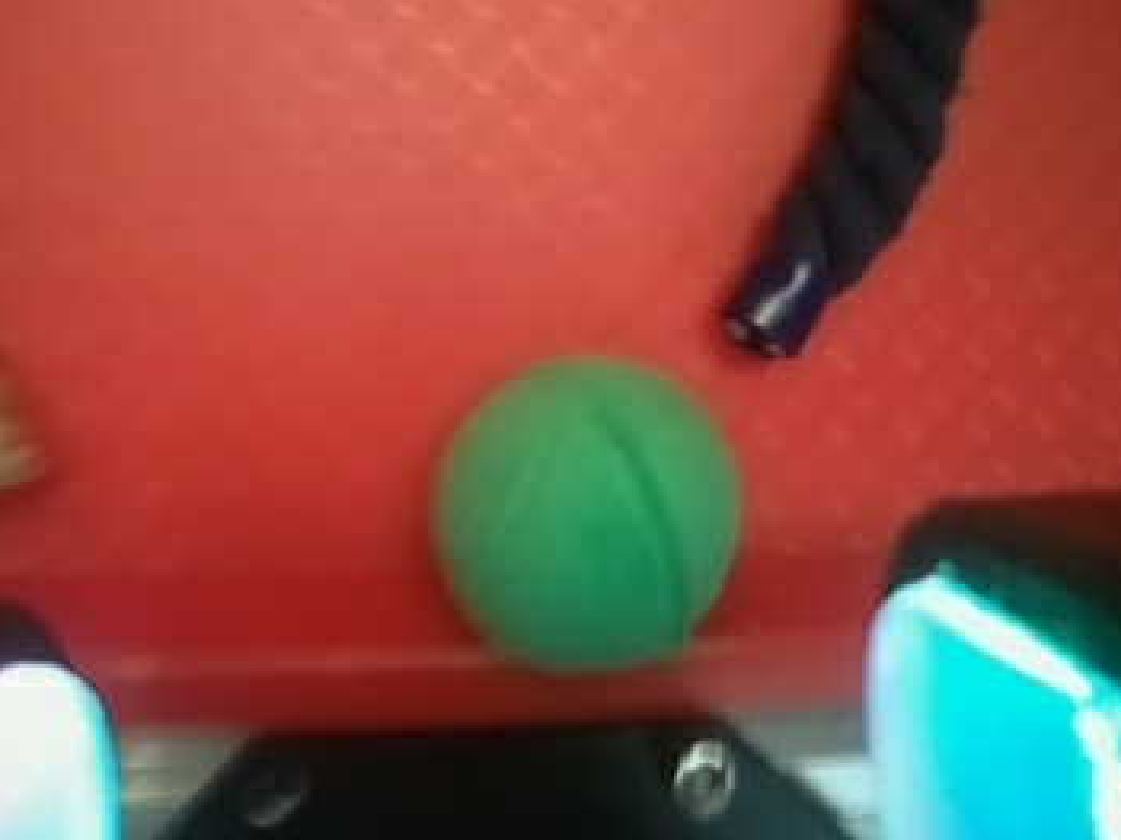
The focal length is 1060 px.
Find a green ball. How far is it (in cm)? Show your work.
Position in the image: (589, 509)
Edges: (589, 359), (589, 672)
Size in pixels = 672 − 359 = 313 px
True size ≈ 4.2 cm
Distance = focal length × true size / size in pixels = 1060 × 4.2 / 313 = 14.2 cm
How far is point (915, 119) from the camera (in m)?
0.152
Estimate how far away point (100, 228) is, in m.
0.157
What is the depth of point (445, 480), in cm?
14.6
